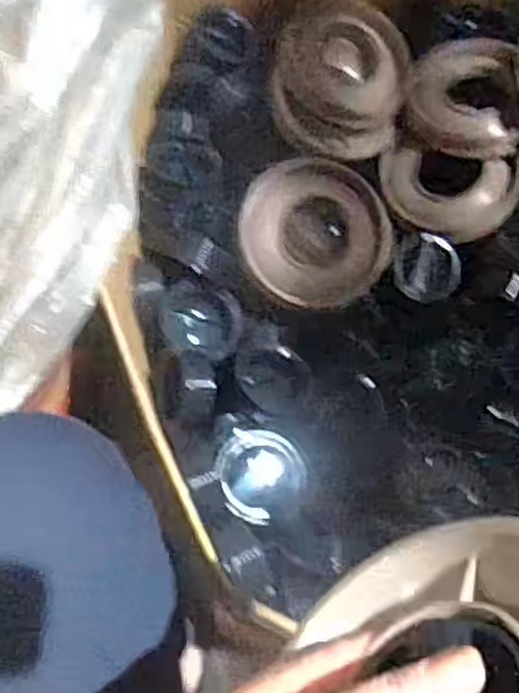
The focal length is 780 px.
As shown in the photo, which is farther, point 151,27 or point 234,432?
point 234,432

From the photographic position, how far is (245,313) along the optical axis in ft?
2.22

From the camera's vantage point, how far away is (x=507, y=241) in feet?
2.49

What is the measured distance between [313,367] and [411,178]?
0.734 feet

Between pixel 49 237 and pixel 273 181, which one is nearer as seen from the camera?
pixel 49 237

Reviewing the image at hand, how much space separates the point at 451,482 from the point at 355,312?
173 mm

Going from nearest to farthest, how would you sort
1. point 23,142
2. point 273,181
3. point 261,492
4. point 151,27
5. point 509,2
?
1. point 23,142
2. point 151,27
3. point 261,492
4. point 273,181
5. point 509,2

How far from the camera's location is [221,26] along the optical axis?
0.77 meters

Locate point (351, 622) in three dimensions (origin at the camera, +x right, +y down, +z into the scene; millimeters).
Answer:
(33, 98, 275)

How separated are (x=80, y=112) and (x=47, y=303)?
0.392 feet

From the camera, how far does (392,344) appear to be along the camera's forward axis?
0.71m

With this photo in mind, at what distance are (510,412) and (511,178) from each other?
0.23m

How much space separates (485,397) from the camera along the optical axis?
0.68 metres

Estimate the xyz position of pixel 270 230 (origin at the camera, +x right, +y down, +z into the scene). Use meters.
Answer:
(0.008, -0.098, 0.680)

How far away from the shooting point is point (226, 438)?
24.60 inches

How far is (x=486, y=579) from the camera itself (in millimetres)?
260

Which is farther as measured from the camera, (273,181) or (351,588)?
(273,181)

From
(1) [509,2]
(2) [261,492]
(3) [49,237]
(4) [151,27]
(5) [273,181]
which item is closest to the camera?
(3) [49,237]

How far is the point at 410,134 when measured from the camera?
0.78m

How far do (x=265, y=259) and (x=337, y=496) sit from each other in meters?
0.21

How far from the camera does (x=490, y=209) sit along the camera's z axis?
763 millimetres

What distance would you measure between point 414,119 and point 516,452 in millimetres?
322

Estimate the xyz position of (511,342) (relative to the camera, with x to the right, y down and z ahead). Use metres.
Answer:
(0.218, -0.002, 0.704)
